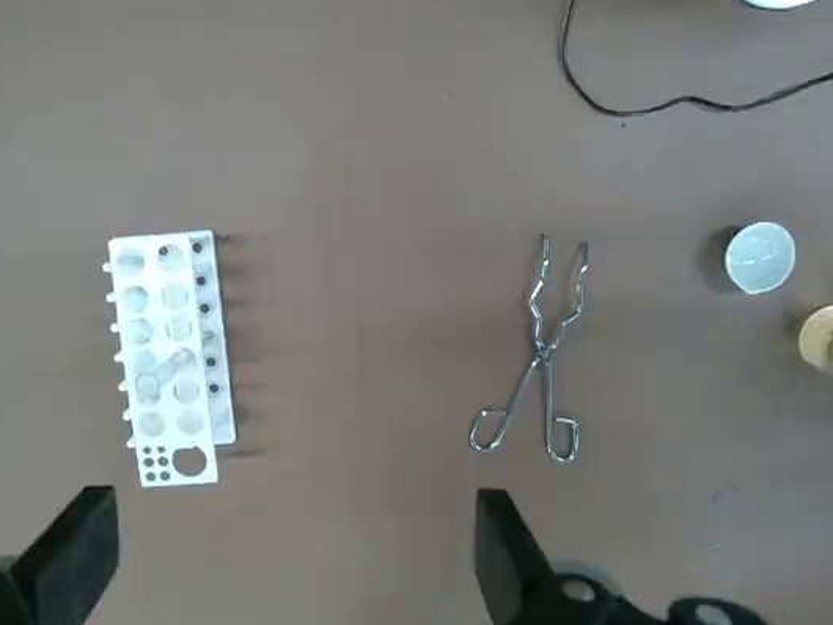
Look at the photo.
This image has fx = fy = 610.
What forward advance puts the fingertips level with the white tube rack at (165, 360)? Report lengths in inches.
About 14.4 inches.
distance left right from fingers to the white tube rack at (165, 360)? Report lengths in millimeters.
Approximately 142 millimeters to the left.
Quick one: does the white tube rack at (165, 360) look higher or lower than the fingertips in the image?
The white tube rack at (165, 360) is higher in the image.
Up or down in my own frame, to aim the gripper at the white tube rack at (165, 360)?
Shift down.
